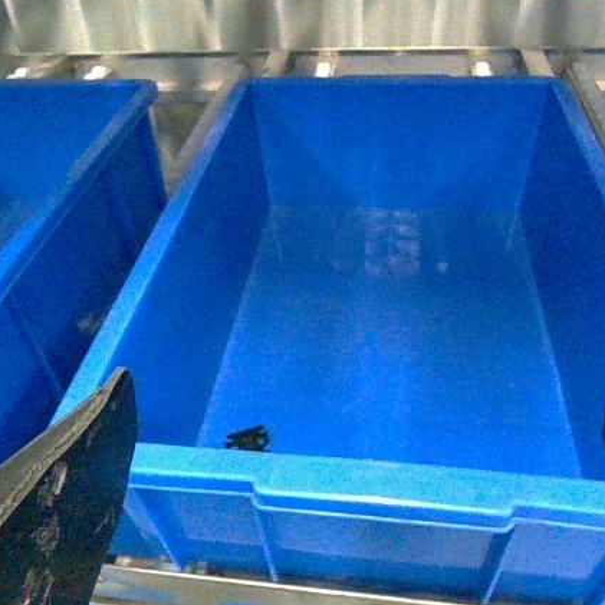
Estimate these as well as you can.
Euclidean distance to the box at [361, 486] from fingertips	18.2 cm
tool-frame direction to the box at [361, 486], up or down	down
